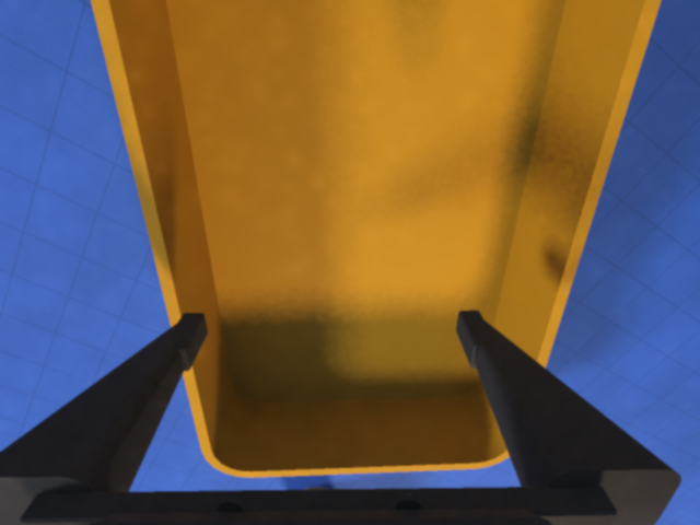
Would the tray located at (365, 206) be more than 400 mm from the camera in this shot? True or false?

False.

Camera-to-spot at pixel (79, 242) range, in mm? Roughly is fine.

Roughly 187 mm.

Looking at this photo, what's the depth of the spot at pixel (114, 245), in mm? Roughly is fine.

Roughly 189 mm.

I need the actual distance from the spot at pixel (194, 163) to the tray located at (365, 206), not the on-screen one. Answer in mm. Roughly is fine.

Roughly 77 mm.

